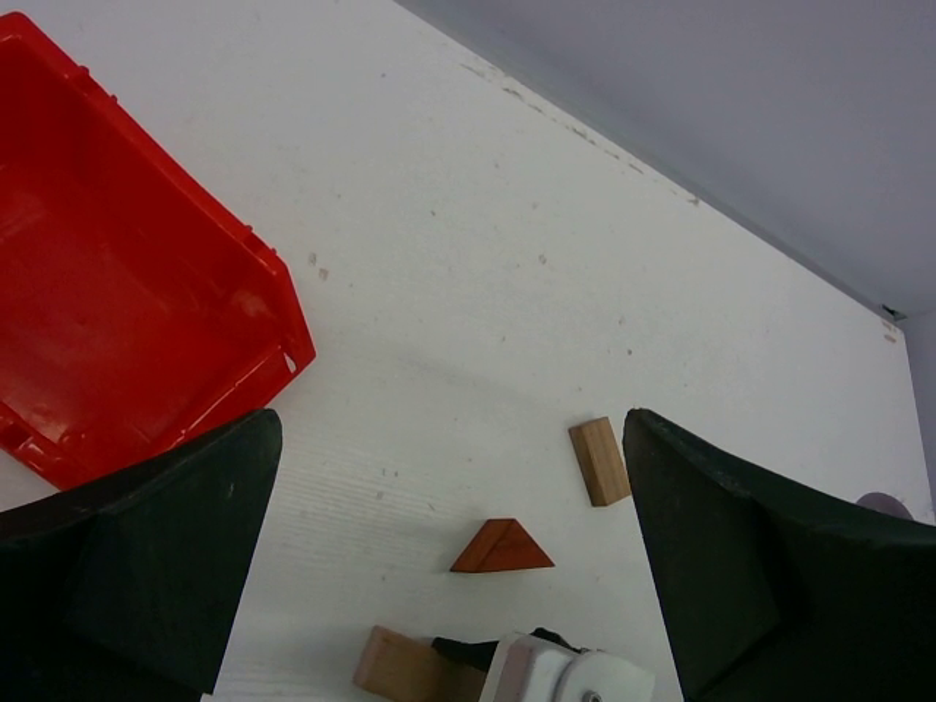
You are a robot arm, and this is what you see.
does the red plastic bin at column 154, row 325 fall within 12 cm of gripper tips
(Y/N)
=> N
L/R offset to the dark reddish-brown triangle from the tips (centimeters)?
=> 2.3 cm right
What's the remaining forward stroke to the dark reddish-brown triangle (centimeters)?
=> 5.7 cm
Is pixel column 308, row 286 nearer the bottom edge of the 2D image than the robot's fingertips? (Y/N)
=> N
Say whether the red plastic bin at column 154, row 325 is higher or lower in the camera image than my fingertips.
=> higher
